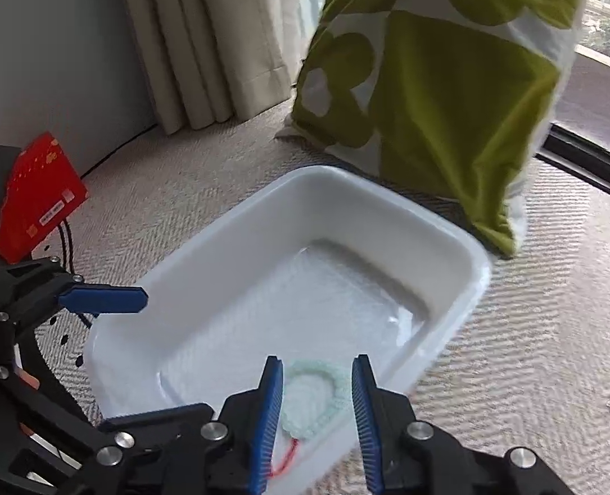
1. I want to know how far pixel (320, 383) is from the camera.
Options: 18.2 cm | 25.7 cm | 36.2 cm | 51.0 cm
25.7 cm
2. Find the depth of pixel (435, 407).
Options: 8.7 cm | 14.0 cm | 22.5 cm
22.5 cm
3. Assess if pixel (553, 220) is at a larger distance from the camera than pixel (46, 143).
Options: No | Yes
No
